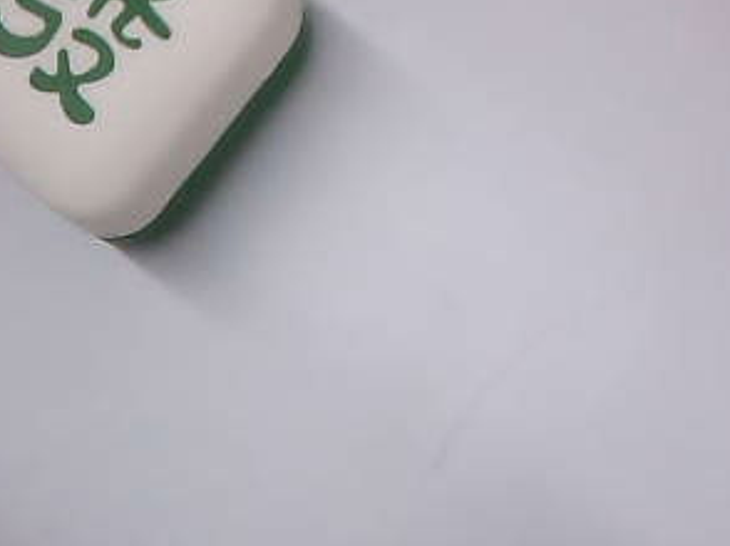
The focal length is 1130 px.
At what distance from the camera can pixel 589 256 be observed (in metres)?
0.351

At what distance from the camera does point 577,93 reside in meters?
0.360

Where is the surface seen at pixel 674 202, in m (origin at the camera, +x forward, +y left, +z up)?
(0.349, -0.093, 0.021)

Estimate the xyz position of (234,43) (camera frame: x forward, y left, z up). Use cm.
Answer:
(32.3, 3.7, 6.4)

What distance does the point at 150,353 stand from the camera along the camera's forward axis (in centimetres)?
36.9

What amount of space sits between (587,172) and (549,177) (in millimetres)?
11

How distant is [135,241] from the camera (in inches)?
14.85

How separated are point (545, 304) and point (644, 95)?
70 mm

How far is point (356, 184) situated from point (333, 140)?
0.055 feet

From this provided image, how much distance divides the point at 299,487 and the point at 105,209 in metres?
0.105

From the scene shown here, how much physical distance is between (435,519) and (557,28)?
0.157m

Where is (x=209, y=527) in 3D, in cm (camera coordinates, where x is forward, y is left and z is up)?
(35.5, 5.0, -8.2)

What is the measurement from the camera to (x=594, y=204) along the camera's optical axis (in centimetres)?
35.3

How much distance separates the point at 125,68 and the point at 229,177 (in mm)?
66

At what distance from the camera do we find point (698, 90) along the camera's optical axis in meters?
0.353

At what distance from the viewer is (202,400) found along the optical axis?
0.363 metres

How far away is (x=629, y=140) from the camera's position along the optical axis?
354 mm

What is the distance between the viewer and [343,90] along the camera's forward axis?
373 millimetres
